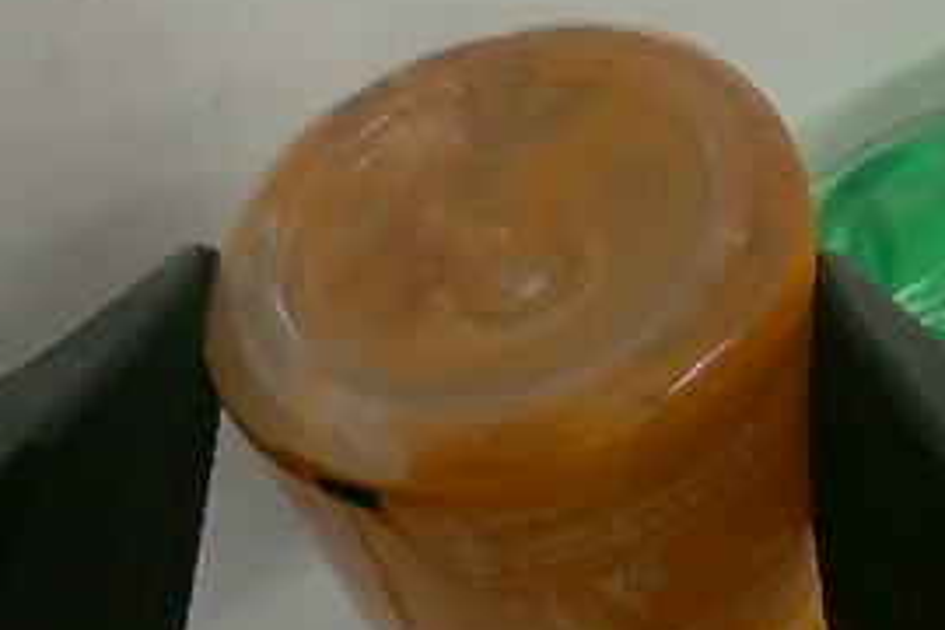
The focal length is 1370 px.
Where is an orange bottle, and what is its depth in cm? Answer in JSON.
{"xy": [512, 316], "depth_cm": 12.2}
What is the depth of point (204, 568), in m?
0.255
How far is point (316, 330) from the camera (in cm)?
12.7
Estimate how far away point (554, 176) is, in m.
0.135
